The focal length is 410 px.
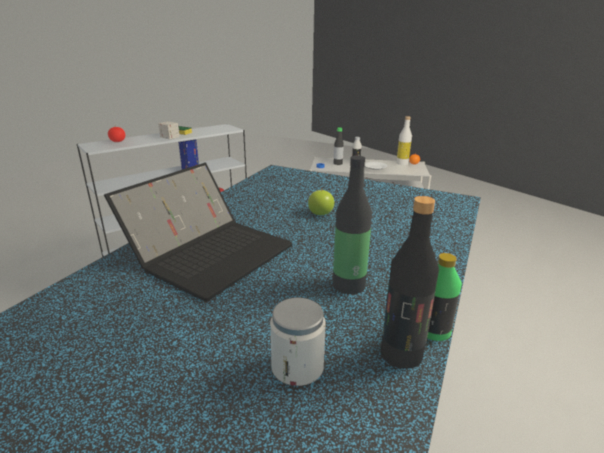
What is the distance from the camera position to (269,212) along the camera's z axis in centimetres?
131.6

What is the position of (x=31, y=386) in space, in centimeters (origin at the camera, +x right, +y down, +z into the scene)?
(-44.1, 26.1, 67.2)

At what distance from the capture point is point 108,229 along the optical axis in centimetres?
198.4

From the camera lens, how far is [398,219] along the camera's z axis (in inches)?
50.38

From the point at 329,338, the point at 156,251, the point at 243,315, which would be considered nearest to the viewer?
the point at 329,338

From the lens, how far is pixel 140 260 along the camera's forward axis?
98.3 cm

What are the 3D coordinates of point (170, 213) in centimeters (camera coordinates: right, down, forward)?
(-34.3, -3.4, 107.3)

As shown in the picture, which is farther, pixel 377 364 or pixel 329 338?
pixel 329 338

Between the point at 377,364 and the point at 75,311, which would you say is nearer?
the point at 377,364

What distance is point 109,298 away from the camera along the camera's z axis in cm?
89.1

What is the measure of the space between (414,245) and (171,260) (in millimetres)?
624

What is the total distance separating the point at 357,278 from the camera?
0.900 m

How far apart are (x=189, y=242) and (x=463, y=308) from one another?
186.6 centimetres

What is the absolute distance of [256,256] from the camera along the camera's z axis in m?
1.039

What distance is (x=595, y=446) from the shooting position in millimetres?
1618

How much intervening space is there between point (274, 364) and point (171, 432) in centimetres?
18.1

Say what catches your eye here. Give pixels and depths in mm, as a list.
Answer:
- jar [297, 341]: 633 mm
- laptop [190, 232]: 1100 mm
- bottle [411, 292]: 649 mm

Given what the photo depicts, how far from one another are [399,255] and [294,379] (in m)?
0.262
